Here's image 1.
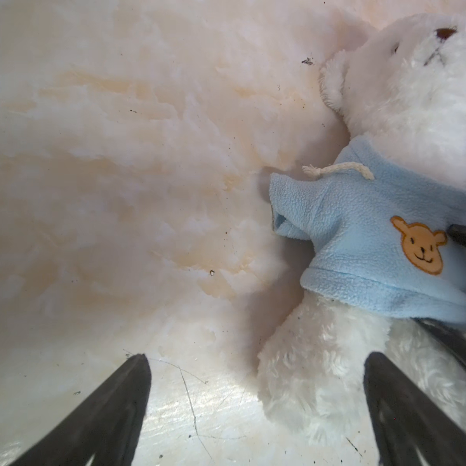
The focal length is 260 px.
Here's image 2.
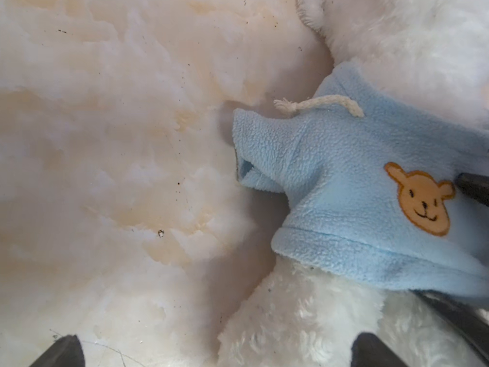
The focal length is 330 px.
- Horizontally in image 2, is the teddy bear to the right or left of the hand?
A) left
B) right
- B) right
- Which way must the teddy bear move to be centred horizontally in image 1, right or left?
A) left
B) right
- A) left
